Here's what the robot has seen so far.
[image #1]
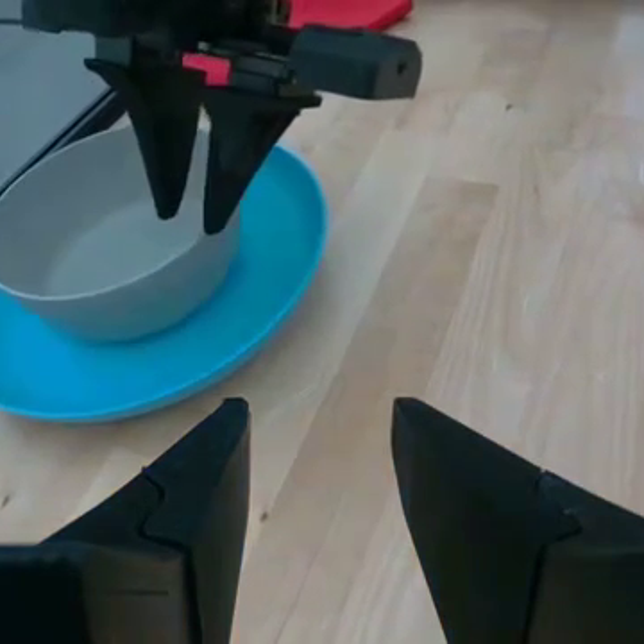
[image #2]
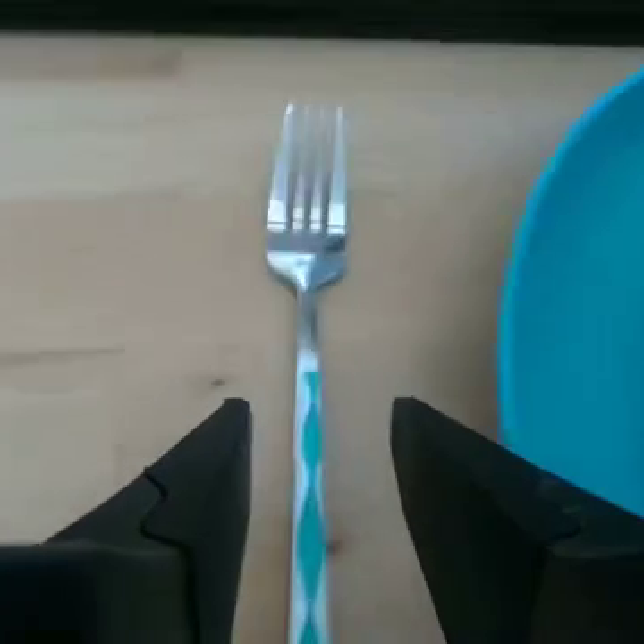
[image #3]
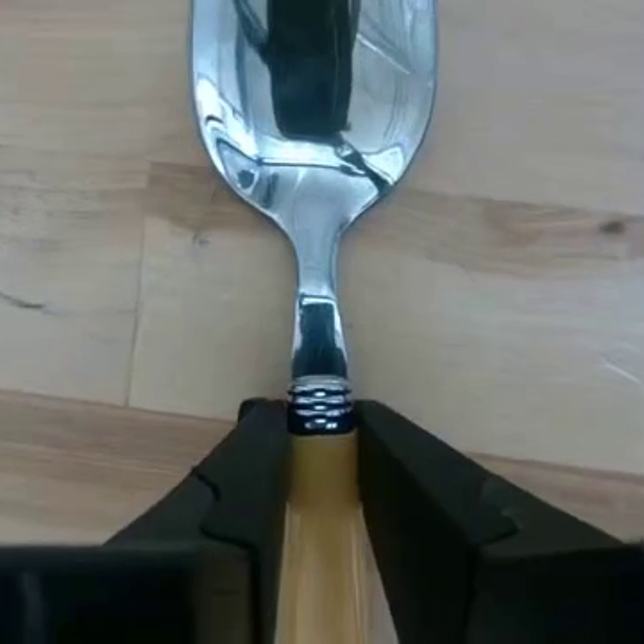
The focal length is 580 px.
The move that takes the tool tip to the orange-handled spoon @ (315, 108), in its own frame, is 0.3 centimetres left, 5.7 centimetres up and 0.8 centimetres forward.
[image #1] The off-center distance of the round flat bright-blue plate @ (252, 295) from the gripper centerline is 2.3 centimetres left.
